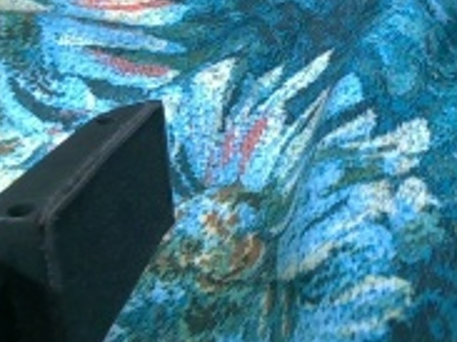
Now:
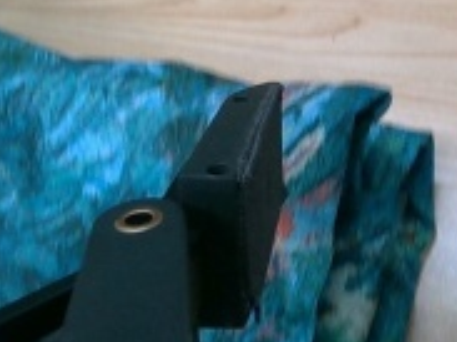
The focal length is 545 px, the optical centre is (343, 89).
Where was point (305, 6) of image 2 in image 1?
out of view
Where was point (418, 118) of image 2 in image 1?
out of view
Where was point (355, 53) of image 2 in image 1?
out of view
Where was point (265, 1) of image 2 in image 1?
out of view
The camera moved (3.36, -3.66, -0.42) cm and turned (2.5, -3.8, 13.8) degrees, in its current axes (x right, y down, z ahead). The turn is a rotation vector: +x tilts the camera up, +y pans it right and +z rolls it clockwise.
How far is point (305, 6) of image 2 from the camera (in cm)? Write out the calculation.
Match in image 1: out of view, so can't triangulate
Estimated depth ≈ 22.2 cm
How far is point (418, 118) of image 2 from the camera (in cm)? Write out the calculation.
Match in image 1: out of view, so can't triangulate
Estimated depth ≈ 17.8 cm
